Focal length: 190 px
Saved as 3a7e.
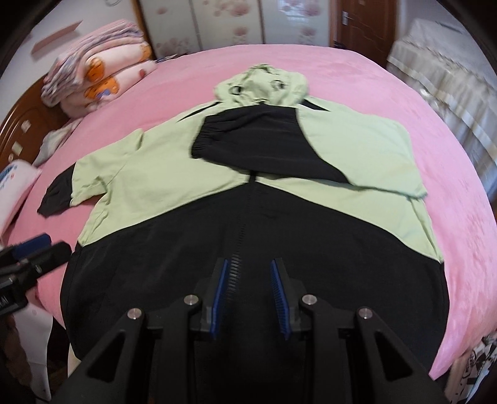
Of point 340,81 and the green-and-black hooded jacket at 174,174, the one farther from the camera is point 340,81.
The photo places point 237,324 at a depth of 0.150 m.
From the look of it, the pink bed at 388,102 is 0.377 m from the camera.
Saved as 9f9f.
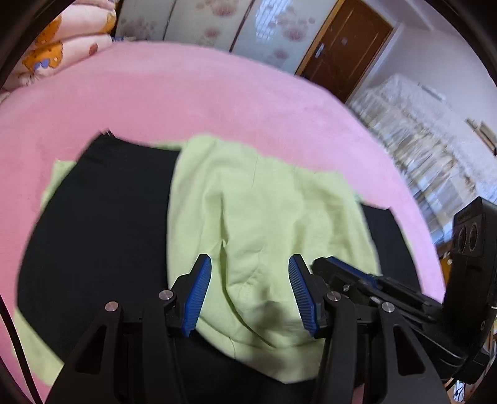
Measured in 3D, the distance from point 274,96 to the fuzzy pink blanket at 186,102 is 0.348 m.
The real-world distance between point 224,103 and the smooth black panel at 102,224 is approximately 0.373 m.
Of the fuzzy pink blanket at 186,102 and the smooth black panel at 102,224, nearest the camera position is the smooth black panel.
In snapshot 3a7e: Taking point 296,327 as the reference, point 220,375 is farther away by 0.051 m.
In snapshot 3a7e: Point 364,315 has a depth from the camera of 0.061 m.
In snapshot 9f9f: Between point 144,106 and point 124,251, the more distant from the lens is point 144,106.
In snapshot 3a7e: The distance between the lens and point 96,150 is 0.382 m.
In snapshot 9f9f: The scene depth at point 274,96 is 0.554 m.
